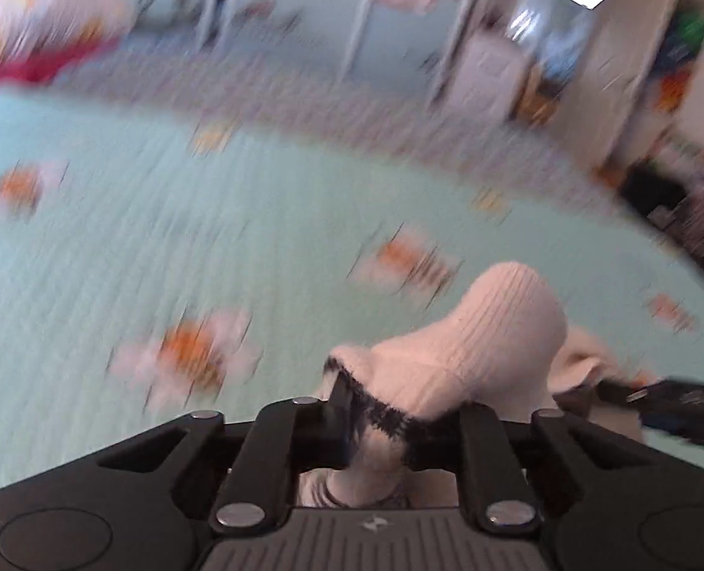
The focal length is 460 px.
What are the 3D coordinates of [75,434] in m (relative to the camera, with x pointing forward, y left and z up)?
(0.287, 0.209, -0.113)

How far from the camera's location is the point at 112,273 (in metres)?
0.439

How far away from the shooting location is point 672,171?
183.5 centimetres

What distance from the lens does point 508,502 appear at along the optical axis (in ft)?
0.205

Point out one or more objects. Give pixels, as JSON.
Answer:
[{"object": "cream ribbed sweater", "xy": [504, 320]}]

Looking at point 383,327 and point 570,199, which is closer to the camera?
point 383,327

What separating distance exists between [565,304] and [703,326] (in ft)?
1.315

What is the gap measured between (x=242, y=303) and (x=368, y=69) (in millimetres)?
2103

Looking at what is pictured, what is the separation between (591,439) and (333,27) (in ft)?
7.836

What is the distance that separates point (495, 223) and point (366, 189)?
0.811 ft

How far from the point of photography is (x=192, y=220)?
554mm

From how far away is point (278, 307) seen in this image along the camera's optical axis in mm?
473

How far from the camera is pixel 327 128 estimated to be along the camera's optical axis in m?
1.007

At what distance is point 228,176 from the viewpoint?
26.64 inches

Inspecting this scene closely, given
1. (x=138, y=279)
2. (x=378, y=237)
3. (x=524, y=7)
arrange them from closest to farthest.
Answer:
(x=138, y=279)
(x=378, y=237)
(x=524, y=7)

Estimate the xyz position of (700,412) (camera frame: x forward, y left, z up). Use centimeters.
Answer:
(24.4, -24.2, -9.2)

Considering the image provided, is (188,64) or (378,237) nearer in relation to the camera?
(378,237)

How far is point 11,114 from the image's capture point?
2.092 ft
